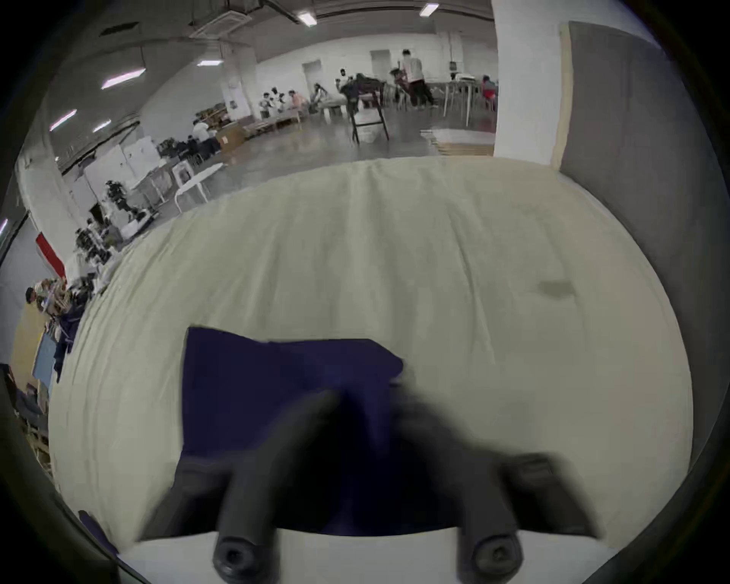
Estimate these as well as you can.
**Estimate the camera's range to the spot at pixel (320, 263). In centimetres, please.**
18.7

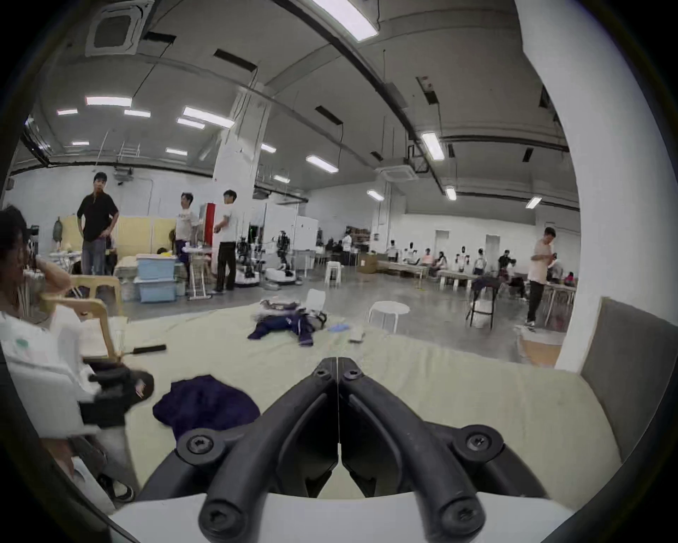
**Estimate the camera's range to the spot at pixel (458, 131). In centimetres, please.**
476.7

